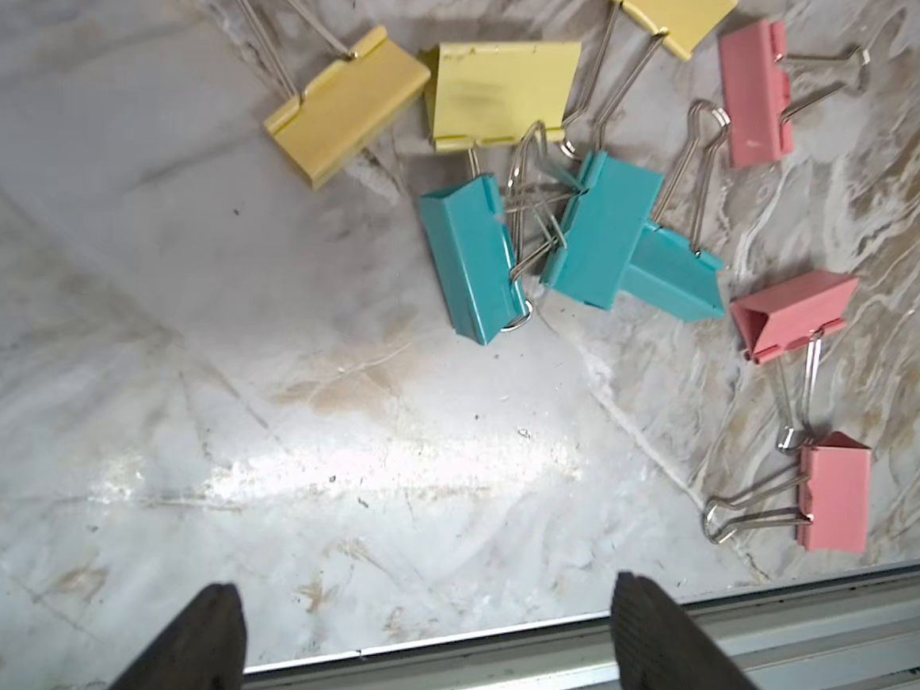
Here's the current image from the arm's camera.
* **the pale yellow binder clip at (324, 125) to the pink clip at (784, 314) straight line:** 202 mm
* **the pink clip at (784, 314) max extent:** 54 mm
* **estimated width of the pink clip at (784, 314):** 26 mm
